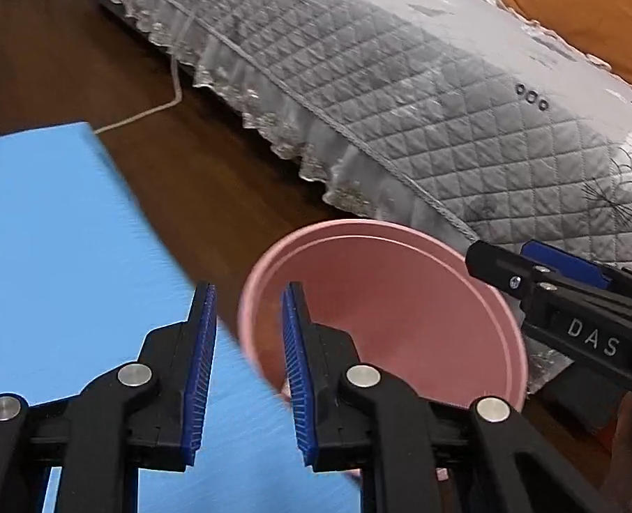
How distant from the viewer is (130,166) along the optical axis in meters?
0.80

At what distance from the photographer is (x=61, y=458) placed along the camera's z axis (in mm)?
64

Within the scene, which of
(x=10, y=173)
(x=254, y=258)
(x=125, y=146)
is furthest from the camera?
(x=125, y=146)

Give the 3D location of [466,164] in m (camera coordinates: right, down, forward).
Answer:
(0.208, -0.119, 0.554)

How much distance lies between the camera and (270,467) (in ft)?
0.68

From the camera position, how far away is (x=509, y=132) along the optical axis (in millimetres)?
490

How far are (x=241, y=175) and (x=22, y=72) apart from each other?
76.3cm

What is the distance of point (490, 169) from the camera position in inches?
20.89

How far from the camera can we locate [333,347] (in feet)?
0.32

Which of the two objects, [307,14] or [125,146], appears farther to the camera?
[125,146]

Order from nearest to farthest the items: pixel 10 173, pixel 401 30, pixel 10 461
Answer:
pixel 10 461
pixel 10 173
pixel 401 30

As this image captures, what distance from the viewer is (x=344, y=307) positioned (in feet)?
1.56

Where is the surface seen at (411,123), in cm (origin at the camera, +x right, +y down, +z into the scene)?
(14.2, -18.7, 59.1)

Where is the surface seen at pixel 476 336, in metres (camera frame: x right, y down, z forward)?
(0.159, 0.082, 0.401)

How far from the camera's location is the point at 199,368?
0.09 meters

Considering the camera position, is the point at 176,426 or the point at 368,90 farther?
the point at 368,90

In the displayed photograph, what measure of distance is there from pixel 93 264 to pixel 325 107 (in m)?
0.53

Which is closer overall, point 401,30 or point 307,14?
point 401,30

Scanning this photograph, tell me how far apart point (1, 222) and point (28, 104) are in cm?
84.4

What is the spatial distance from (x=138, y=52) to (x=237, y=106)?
570 millimetres

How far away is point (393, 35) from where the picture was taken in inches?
21.65

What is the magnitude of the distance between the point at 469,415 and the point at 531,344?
0.59m

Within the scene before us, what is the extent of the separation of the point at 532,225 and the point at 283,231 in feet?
1.45
